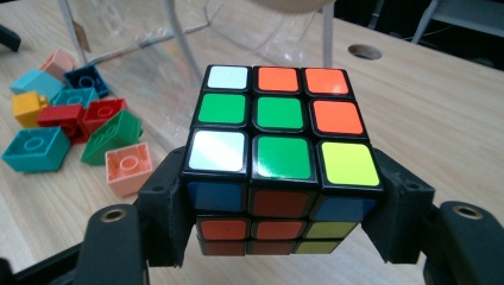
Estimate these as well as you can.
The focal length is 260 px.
Imagine arms parked at each side of the frame. Which arm, right or left, would need to stretch more to reach the green block at (118, 134)? right
Which way should I push the green block at (118, 134) to get it closer to the scrambled puzzle cube at (281, 175): right or left, from the camera's view? right
